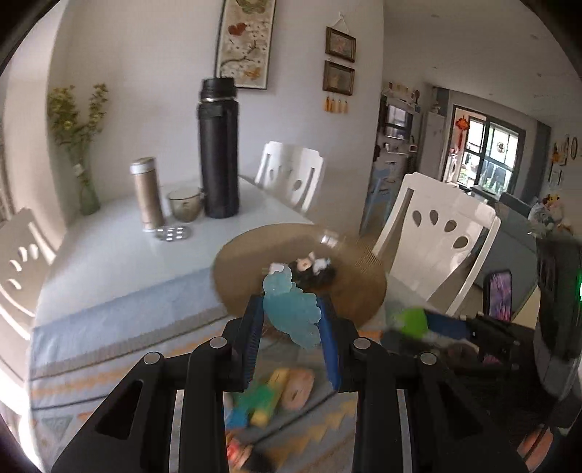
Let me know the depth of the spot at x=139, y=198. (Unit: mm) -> That's 479 mm.
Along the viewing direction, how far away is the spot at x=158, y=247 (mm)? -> The camera is 470 mm from the spot at x=158, y=247.
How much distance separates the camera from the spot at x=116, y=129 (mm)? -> Depth: 593 mm.
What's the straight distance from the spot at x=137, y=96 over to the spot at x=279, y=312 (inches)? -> Approximately 37.6 in.
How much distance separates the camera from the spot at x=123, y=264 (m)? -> About 0.402 m from the camera.
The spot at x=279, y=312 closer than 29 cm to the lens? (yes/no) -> yes
